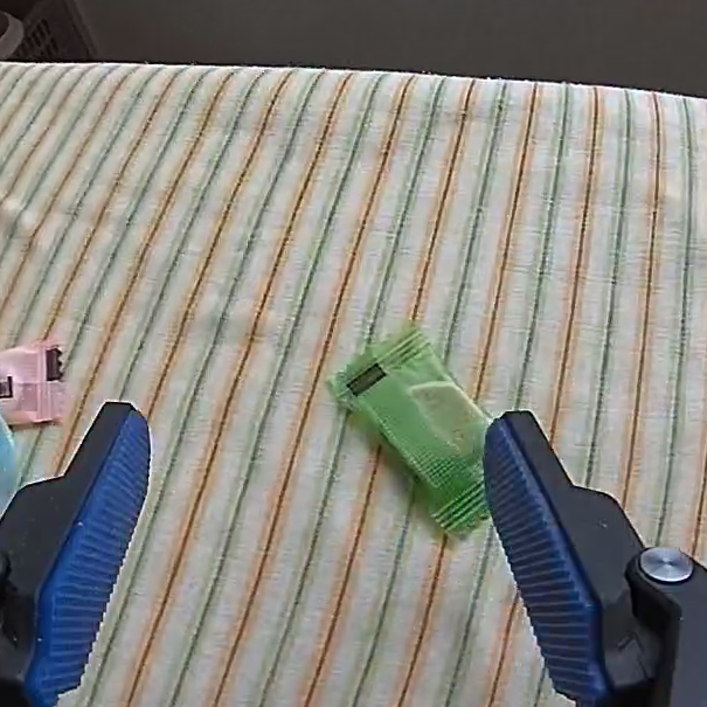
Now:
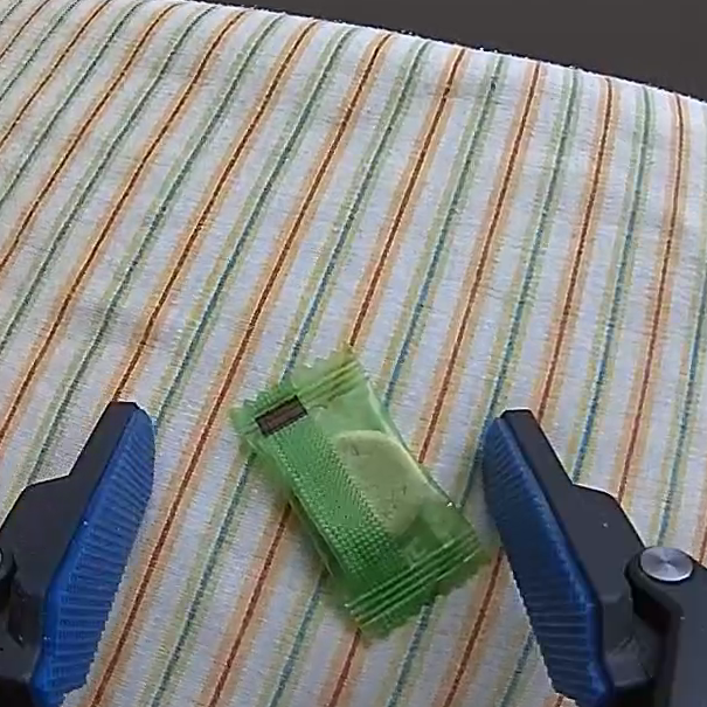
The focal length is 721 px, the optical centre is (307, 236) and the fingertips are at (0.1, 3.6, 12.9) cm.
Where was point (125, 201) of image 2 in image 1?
[221, 233]
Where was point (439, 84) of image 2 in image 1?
[458, 111]
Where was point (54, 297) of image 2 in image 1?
[174, 314]
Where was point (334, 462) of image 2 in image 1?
[411, 407]
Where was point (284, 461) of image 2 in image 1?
[373, 412]
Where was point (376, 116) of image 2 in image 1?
[410, 143]
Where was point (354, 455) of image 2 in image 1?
[426, 400]
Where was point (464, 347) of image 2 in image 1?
[500, 311]
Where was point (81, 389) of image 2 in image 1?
[205, 383]
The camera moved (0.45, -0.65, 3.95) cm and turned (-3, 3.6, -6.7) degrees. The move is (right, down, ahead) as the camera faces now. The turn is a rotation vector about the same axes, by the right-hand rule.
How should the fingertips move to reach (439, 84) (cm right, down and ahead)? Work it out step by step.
Same point in image 1: (458, 111)
Lens distortion: too large to triangulate
Estimated depth ≈ 15.8 cm
Right of the camera = (x − centre x) × depth / focal length = (439 − 307) × 15.8 / 721 = 2.9 cm
Down from the camera = (y − centre y) × depth / focal length = (84 − 236) × 15.8 / 721 = -3.3 cm
From the fingertips = (right, down, depth) − fingertips = (2.9, -3.3, 15.8) − (0.1, 3.6, 12.9) = (2.8, -6.9, 2.9) cm
Between the fingers? no
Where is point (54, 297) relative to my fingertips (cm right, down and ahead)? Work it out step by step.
Same point in image 1: (174, 314)
Lens distortion: too large to triangulate
Estimated depth ≈ 13.7 cm
Right of the camera ≈ -5.0 cm
Down from the camera ≈ 1.2 cm
From the fingertips = (right, down, depth) − fingertips = (-5.0, 1.2, 13.7) − (0.1, 3.6, 12.9) = (-5.1, -2.4, 0.8) cm
Between the fingers? no
